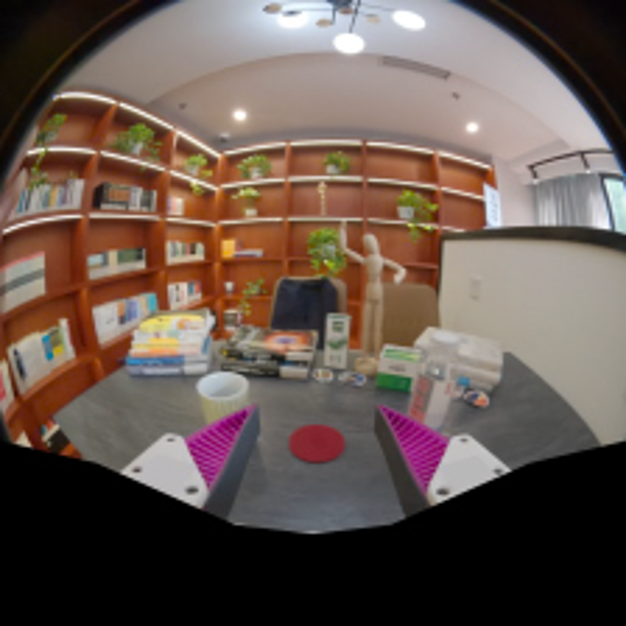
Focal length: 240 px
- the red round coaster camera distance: 0.34m
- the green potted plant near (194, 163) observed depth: 1.88m
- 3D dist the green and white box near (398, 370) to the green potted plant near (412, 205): 2.15m
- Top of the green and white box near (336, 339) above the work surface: 0.13m
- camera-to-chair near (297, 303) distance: 1.19m
